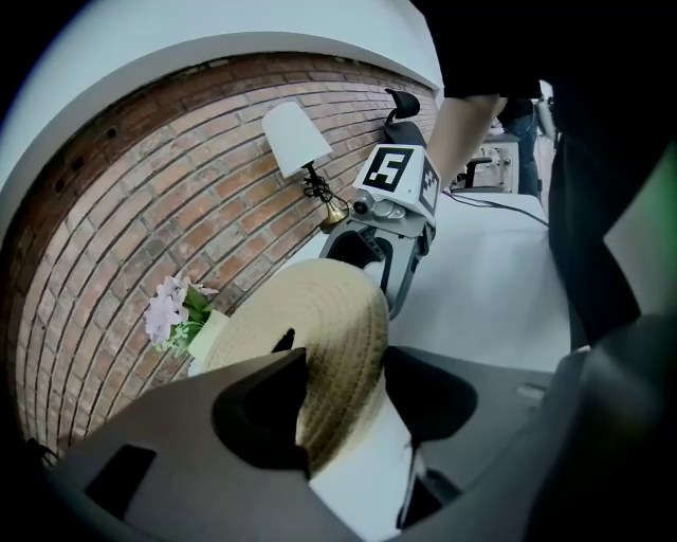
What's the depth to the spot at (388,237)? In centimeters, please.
It's 17.2cm away.
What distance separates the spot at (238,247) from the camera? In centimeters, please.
Depth: 40.4cm.
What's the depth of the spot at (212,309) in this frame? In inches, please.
Approximately 12.0in.
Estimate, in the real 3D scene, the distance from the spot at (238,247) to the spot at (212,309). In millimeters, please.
Roughly 185mm in a straight line.
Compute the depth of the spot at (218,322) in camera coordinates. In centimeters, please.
The spot at (218,322) sits about 29.7cm away.
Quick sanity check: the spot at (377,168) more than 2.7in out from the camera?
yes
